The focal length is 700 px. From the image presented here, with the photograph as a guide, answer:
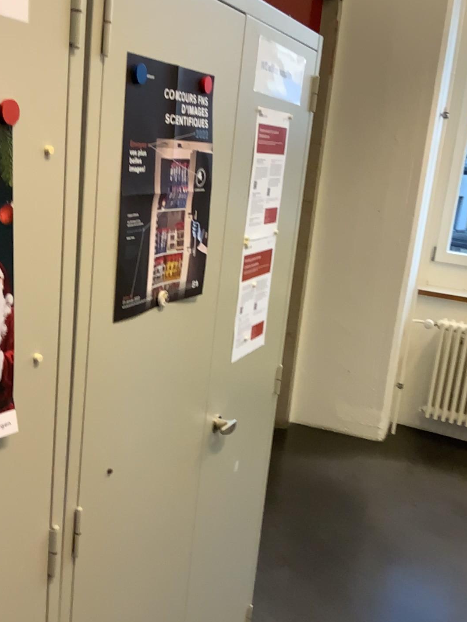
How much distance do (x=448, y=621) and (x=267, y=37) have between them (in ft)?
6.86

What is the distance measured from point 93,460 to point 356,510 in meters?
2.29

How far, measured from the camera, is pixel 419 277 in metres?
4.12

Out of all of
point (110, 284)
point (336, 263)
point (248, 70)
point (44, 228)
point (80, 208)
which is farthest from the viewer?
point (336, 263)

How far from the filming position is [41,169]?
3.00 feet

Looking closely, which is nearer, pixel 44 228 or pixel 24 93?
pixel 24 93

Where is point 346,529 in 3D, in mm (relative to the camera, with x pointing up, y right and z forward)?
(-964, 498, 3052)

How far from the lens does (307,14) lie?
11.0ft

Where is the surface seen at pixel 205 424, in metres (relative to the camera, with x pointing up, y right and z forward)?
(-0.26, -0.06, 1.61)

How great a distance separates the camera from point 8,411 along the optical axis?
93 centimetres

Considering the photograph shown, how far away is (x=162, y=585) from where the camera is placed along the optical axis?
1.59m

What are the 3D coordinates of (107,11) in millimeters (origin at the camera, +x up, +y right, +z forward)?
(421, -177, 987)

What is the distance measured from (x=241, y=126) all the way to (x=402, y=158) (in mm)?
2407

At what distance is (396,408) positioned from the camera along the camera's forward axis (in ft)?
14.0

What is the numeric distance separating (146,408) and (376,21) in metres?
2.98

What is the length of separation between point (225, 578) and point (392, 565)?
1.07 m

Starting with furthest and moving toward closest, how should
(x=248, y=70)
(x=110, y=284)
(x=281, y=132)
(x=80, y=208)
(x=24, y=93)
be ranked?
1. (x=281, y=132)
2. (x=248, y=70)
3. (x=110, y=284)
4. (x=80, y=208)
5. (x=24, y=93)

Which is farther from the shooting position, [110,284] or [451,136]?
[451,136]

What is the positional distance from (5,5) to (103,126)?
0.25 m

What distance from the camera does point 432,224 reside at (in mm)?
4028

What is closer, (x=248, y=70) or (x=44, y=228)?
(x=44, y=228)

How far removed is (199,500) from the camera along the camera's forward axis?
1.73 meters

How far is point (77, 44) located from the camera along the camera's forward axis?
93 cm
